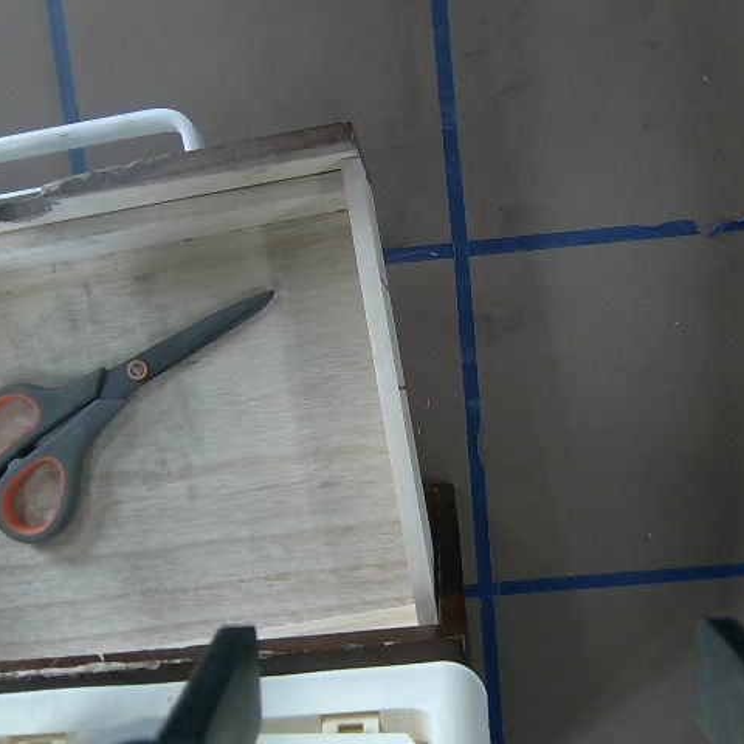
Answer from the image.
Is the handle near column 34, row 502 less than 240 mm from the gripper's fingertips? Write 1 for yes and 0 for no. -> 0
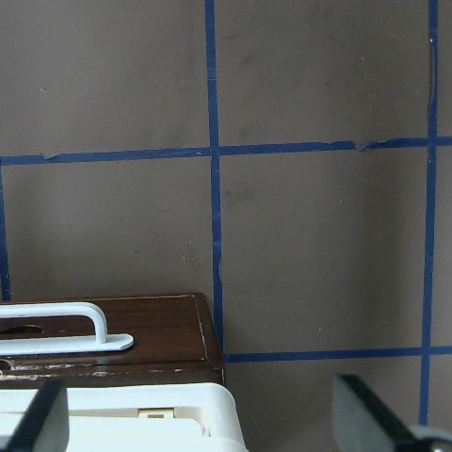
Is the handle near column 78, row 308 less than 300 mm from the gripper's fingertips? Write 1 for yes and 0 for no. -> 1
